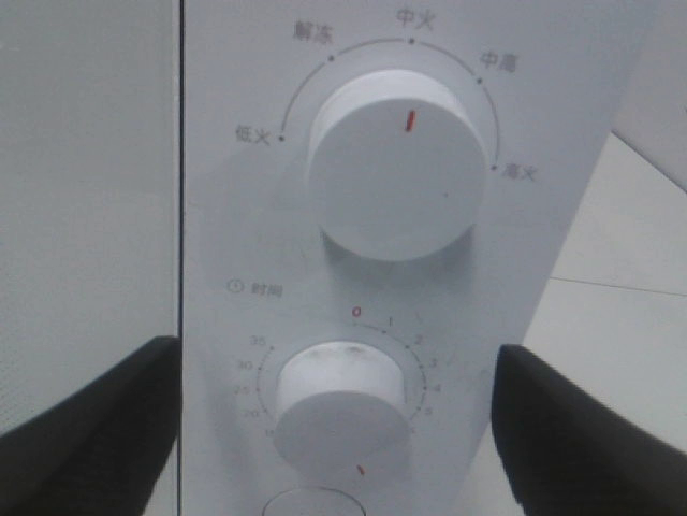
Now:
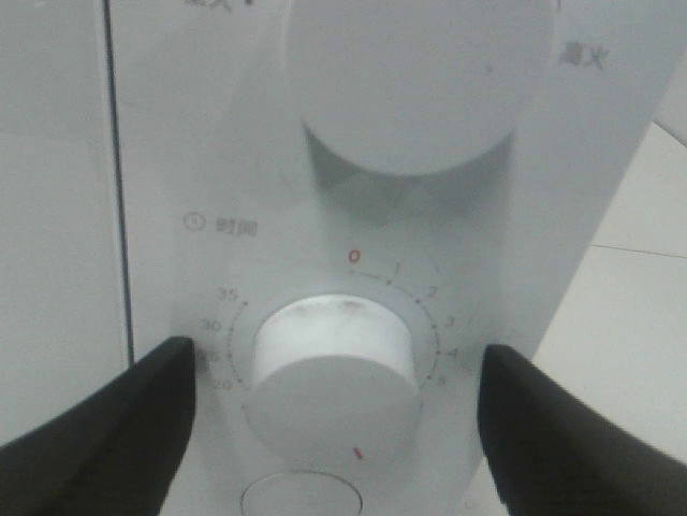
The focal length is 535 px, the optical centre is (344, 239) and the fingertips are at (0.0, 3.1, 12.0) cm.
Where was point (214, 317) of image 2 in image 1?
[246, 359]
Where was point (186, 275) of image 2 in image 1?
[226, 326]
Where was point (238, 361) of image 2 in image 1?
[265, 394]
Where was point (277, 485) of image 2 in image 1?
[294, 499]
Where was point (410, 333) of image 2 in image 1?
[402, 372]
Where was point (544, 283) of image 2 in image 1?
[506, 332]
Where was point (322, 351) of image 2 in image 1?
[331, 387]
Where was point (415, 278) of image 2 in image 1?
[405, 329]
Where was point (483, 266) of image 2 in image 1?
[457, 319]
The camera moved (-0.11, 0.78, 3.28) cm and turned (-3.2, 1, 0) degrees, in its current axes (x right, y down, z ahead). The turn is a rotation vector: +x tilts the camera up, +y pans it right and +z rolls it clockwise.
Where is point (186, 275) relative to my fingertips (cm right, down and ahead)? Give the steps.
Match in image 1: (226, 326)
Lens distortion: small
With the camera's turn undone = (226, 326) rotated by (3.2, -1, 0) degrees = (217, 296)
Disparity in x = 217 - 186 = 31 px
Pixels from centre = 217 - 344 = -127 px
Depth = (focal length · move right - pixels from centre · move ahead) / disparity = (535 · (-0.11) - (-127) · 3.28) / 31 = (-58.85 - (-416.56)) / 31 = 357.71 / 31 = 11.5 cm
Right of the camera = (x - centre x) · depth / focal length = (186 - 344) · 11.5 / 535 = -3.4 cm
Down from the camera = (y - centre y) · depth / focal length = (275 - 239) · 11.5 / 535 = 0.8 cm
From the fingertips = (right, down, depth) - fingertips = (-3.4, 0.8, 11.5) - (0.0, 3.1, 12.0) = (-3.4, -2.3, -0.5) cm
If I closed now, would that point be between the fingertips? no
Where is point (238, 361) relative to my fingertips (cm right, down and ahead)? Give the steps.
Match in image 1: (265, 394)
Lens distortion: small
With the camera's turn undone = (265, 394) rotated by (3.2, -1, 0) degrees = (257, 362)
Disparity in x = 257 - 238 = 19 px
Pixels from centre = 257 - 344 = -87 px
Depth = (focal length · move right - pixels from centre · move ahead) / disparity = (535 · (-0.11) - (-87) · 3.28) / 19 = (-58.85 - (-285.36)) / 19 = 226.51 / 19 = 11.9 cm
Right of the camera = (x - centre x) · depth / focal length = (238 - 344) · 11.9 / 535 = -2.4 cm
Down from the camera = (y - centre y) · depth / focal length = (361 - 239) · 11.9 / 535 = 2.7 cm
From the fingertips = (right, down, depth) - fingertips = (-2.4, 2.7, 11.9) - (0.0, 3.1, 12.0) = (-2.4, -0.4, -0.1) cm
If I closed now, would that point be between the fingertips? maybe
